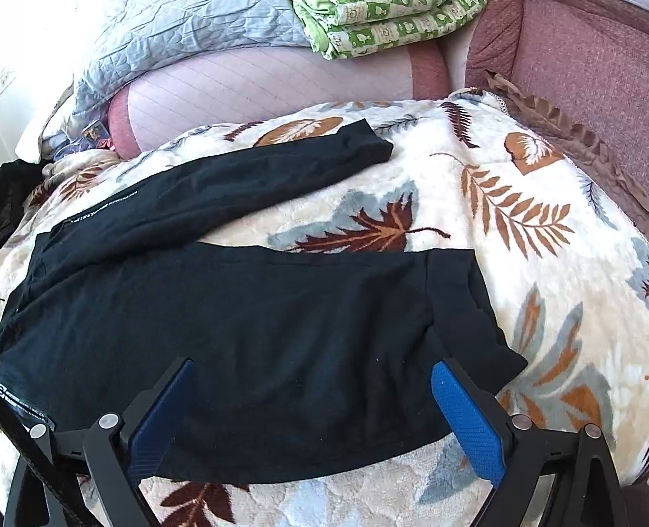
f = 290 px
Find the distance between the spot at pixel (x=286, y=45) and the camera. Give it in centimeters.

46.0 cm

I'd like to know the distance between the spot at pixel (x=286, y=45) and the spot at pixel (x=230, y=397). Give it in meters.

0.599 m

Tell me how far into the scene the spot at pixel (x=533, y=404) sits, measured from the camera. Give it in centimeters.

12.5 cm

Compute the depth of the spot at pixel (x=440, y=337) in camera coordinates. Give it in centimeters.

16.3 cm

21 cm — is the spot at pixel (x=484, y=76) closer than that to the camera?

no

